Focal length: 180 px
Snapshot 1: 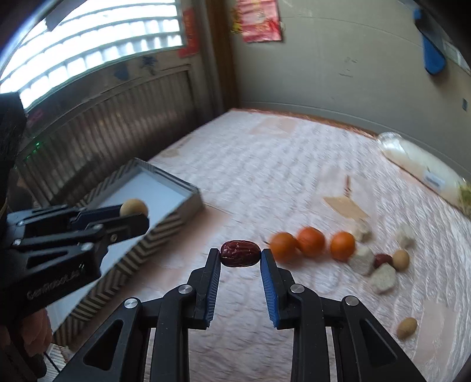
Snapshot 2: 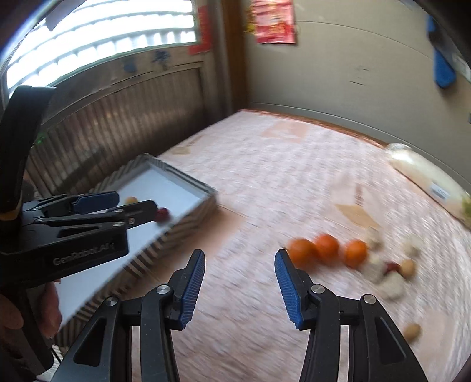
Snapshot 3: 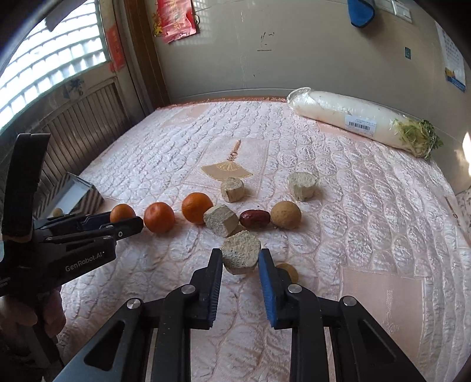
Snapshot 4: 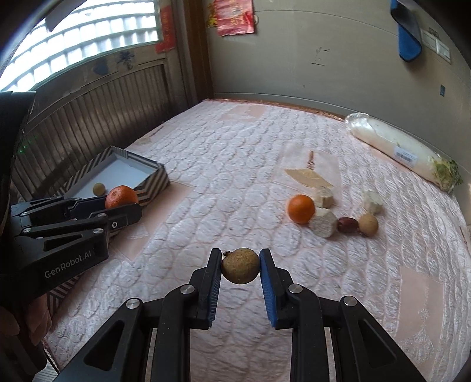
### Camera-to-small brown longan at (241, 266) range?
Approximately 10.7 cm.

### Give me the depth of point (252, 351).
Approximately 11.6 cm.

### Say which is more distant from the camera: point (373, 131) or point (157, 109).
Point (157, 109).

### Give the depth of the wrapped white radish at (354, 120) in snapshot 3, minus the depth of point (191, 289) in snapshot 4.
17.0 cm.

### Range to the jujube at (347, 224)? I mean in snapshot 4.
Approximately 17.7 cm.

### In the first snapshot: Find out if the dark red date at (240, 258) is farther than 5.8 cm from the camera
Yes.

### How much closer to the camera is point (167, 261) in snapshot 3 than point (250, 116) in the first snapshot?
36.3 cm.

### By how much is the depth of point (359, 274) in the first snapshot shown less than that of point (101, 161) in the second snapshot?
20.5 cm.

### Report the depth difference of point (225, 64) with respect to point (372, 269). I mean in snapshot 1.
Approximately 42.7 cm.

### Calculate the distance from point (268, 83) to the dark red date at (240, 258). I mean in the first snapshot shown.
Approximately 77.0 cm.

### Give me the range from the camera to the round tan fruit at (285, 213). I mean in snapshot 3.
Approximately 15.7 cm.

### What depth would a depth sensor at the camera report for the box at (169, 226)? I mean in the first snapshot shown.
Approximately 21.7 cm.

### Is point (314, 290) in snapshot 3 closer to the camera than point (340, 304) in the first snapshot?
No.

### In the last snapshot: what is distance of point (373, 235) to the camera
Approximately 17.7 cm.

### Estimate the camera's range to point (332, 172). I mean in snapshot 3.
Approximately 21.4 cm.

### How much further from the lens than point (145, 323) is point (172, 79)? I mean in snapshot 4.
Approximately 48.7 cm.

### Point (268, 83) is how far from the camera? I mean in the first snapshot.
Approximately 62.4 cm.

